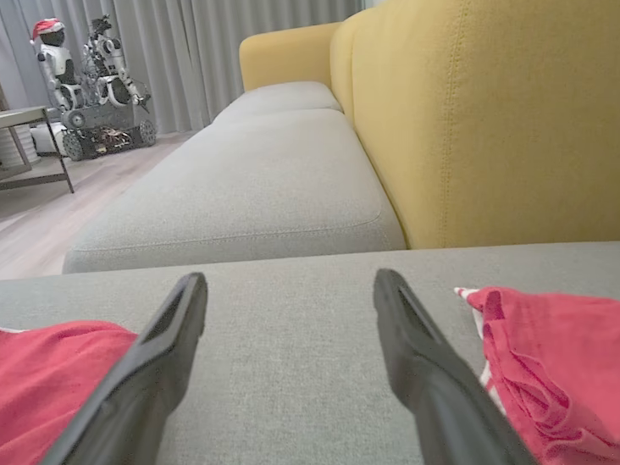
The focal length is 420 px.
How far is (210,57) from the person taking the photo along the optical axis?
3.546 m

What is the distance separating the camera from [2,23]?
329.2cm

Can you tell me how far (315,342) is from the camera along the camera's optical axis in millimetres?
298

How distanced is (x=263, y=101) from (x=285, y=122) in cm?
73.6

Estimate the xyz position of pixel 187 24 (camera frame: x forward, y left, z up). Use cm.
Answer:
(344.1, 100.8, 171.4)

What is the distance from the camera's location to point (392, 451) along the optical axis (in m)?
0.216

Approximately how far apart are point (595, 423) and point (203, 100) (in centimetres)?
386.1

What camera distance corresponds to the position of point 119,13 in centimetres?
338.9

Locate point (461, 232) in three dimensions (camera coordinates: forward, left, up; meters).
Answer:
(0.570, -0.201, -0.001)

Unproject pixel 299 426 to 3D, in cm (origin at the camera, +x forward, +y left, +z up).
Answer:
(23.4, 0.6, -11.1)

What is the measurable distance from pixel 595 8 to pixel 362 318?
1.372 ft

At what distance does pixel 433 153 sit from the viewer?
556 millimetres

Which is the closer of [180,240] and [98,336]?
[98,336]

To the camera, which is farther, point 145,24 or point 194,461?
point 145,24

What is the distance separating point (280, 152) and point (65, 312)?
2.032 feet

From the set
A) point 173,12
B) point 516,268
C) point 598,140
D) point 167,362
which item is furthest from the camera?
point 173,12

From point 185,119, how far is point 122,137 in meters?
0.717

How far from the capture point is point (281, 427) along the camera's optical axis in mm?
233

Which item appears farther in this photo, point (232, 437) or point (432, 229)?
point (432, 229)

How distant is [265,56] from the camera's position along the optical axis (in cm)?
275.9

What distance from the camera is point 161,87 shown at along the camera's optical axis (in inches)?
142.79

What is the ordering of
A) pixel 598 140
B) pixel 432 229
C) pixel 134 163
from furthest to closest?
pixel 134 163, pixel 432 229, pixel 598 140

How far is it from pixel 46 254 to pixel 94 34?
7.694ft
